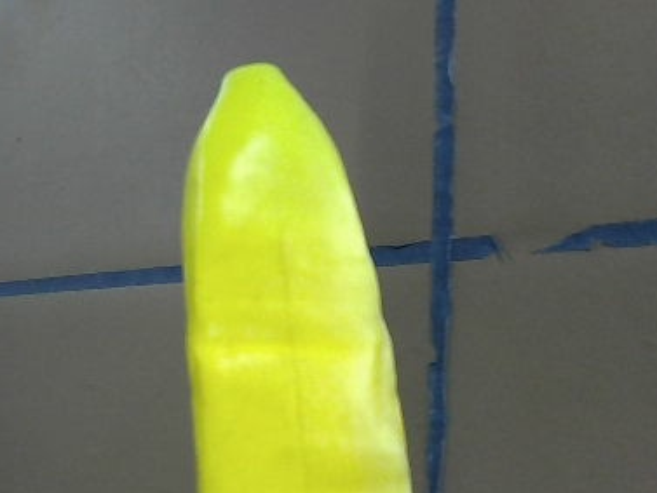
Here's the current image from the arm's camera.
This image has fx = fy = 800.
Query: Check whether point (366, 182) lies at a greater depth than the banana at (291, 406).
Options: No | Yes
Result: Yes
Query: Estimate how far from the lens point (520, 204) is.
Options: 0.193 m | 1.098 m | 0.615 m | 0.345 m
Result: 0.345 m
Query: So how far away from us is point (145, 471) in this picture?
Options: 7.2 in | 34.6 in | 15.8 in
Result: 15.8 in
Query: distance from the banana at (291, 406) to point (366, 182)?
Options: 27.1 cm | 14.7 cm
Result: 27.1 cm
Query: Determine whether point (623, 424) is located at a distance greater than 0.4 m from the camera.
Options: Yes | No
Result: No
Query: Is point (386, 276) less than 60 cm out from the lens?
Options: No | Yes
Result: Yes
